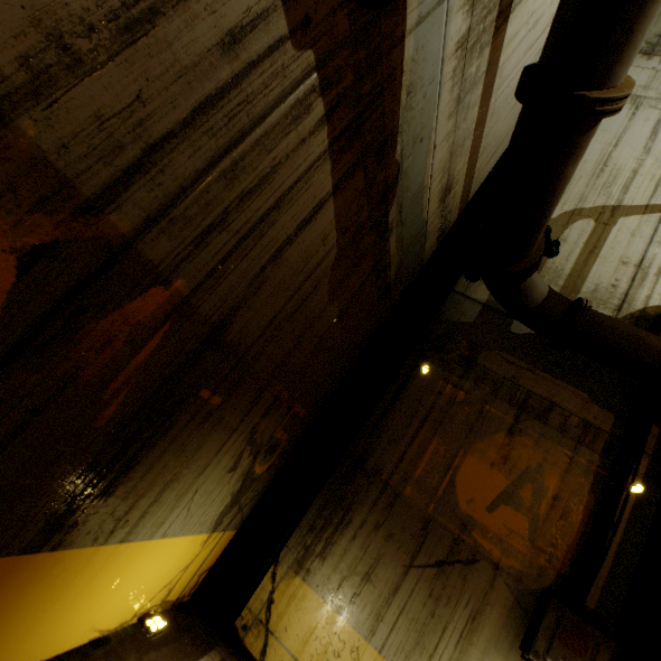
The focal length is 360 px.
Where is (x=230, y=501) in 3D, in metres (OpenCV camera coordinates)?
(-0.96, 1.63, 3.48)

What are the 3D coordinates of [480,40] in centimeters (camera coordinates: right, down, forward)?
(133, -257, 312)

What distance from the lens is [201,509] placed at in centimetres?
305

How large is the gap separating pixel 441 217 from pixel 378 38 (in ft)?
9.85

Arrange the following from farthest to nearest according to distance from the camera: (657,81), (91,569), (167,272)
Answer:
(657,81), (91,569), (167,272)

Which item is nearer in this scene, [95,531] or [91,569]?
[95,531]

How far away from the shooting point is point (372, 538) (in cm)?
397

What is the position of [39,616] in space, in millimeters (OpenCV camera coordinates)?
(-1626, 1597, 2046)

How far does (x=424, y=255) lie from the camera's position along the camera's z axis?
4.92 meters

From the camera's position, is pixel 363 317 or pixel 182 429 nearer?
pixel 182 429

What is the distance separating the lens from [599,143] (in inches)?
231

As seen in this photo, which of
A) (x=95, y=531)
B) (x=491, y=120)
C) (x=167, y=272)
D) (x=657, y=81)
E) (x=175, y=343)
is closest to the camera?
(x=167, y=272)

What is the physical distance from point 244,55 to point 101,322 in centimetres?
123

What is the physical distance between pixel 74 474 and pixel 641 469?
16.6 feet

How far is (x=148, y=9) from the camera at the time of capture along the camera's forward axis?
1092 millimetres

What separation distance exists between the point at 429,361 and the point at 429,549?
212cm

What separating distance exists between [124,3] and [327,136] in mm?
1198

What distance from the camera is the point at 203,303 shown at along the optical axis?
6.24ft

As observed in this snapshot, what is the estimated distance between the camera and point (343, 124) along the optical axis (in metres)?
2.14

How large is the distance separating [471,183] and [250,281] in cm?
431

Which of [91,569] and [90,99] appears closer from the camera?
[90,99]

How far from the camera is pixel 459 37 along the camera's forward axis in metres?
2.79

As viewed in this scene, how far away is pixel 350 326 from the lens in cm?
387
